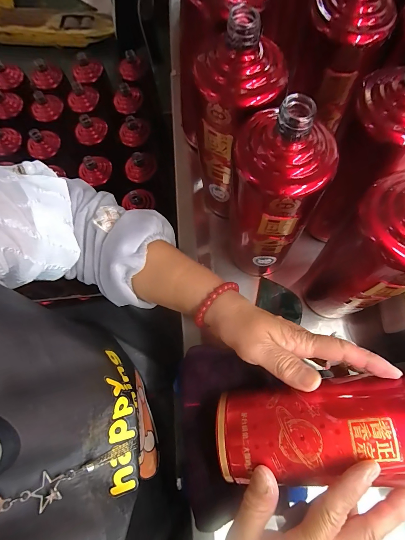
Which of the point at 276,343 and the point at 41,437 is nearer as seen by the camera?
the point at 41,437

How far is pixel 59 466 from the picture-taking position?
0.175 meters

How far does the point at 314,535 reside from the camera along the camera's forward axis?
13.9 cm

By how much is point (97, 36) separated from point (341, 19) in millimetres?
1672

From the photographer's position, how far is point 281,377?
0.653 feet

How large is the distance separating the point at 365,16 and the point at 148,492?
0.514m

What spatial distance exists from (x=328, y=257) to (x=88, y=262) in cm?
24.3

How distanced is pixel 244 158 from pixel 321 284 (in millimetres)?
159

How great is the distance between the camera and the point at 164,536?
24.5 cm

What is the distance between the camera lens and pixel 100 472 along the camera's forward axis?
19.2 centimetres

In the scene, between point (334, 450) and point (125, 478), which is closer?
point (334, 450)

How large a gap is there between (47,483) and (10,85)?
3.333ft

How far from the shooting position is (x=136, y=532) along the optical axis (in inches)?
8.53

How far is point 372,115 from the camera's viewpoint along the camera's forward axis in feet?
0.806

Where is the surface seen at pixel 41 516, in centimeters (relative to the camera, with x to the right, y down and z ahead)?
(-9.7, 15.3, 15.3)

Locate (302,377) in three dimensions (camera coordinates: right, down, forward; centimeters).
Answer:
(8.0, 8.7, 19.3)

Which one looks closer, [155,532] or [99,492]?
[99,492]

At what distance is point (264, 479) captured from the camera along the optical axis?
0.543 ft

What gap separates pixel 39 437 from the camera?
6.20 inches

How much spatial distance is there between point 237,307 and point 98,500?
0.177m

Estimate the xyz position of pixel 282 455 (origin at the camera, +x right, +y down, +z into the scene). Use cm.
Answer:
(6.0, 13.8, 17.3)

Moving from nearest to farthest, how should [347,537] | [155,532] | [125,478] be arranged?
[347,537]
[125,478]
[155,532]

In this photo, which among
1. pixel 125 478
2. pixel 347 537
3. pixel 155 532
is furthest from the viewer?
pixel 155 532
